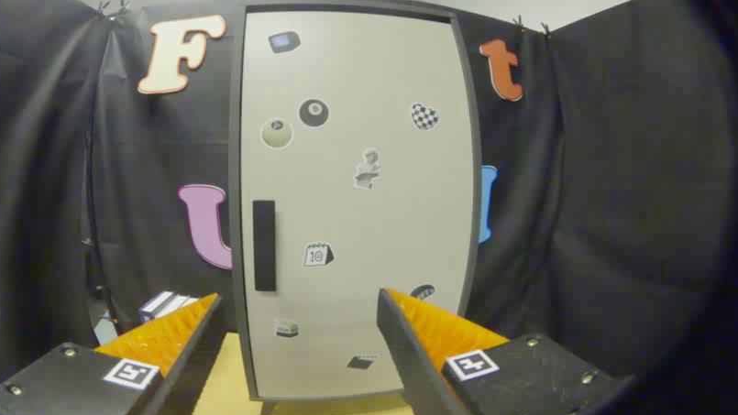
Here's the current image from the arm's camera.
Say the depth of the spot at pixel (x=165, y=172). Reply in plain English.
Close to 0.758 metres.
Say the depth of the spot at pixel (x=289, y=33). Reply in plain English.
Close to 0.362 metres.
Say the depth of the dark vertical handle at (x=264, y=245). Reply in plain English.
Close to 0.373 metres.
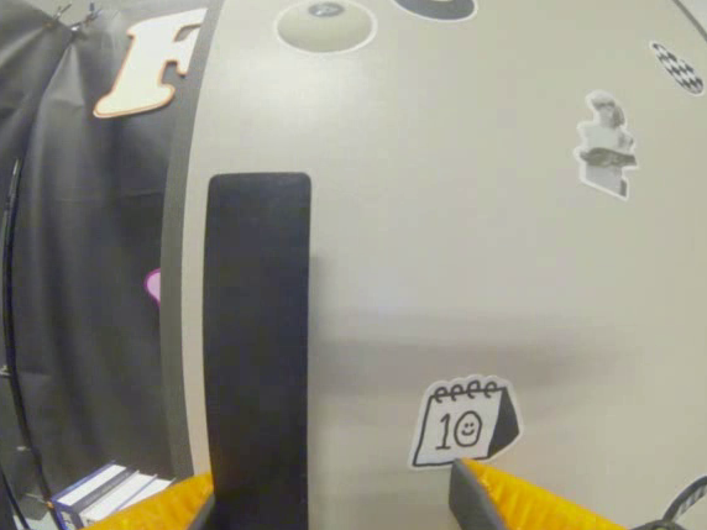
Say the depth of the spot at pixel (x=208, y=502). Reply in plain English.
Close to 0.105 metres.
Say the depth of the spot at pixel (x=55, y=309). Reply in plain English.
Close to 0.640 metres.
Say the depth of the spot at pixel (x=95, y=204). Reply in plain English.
Close to 0.671 metres.
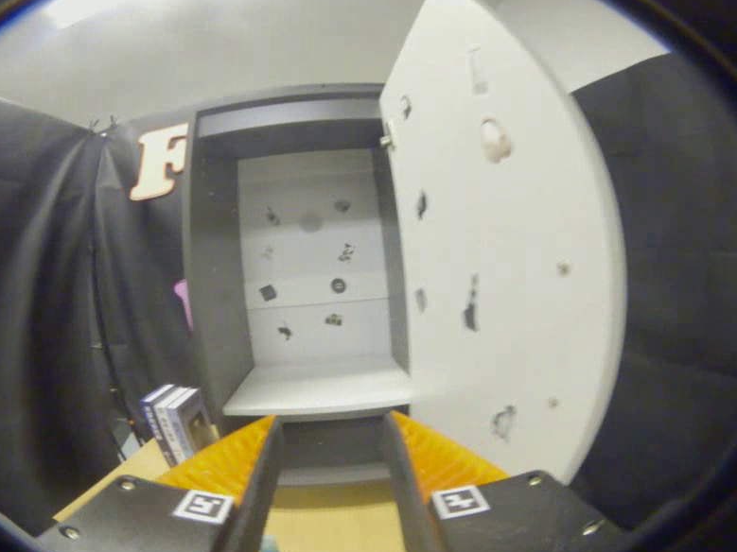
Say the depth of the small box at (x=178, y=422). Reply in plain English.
Close to 0.220 metres.
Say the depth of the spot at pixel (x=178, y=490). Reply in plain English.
Close to 0.051 metres.
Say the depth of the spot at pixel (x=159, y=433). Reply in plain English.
Close to 0.216 metres.
